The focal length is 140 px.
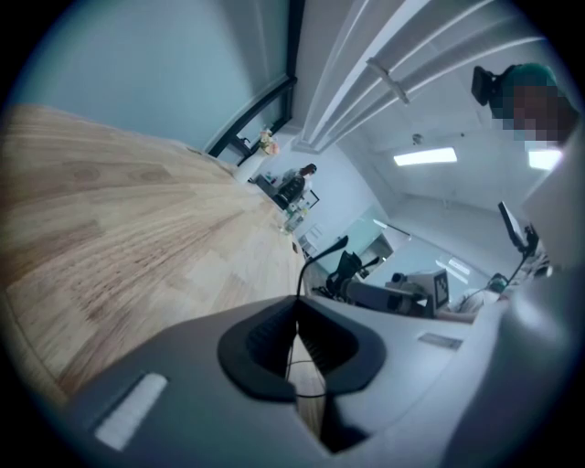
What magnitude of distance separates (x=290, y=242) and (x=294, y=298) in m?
0.585

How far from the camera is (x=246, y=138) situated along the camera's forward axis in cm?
159.3

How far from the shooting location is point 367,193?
3.432 meters

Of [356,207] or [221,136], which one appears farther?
[356,207]

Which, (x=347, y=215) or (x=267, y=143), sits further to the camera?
(x=347, y=215)

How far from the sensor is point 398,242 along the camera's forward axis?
3031mm

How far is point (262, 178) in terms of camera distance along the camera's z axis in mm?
2637

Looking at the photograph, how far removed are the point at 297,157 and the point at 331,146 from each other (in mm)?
896

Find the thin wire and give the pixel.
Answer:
[300,278]

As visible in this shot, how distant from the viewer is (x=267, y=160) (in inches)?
82.30

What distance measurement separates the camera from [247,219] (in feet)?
1.537

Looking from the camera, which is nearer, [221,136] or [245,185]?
[245,185]

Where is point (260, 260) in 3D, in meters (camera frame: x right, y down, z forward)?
(-0.084, 0.081, 0.342)

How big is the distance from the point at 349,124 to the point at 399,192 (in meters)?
3.250

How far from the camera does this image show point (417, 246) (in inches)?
96.33

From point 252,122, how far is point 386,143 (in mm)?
3040

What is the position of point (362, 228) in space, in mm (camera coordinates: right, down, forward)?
(1959, -10, 3698)

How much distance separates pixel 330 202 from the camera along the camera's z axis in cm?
340.2
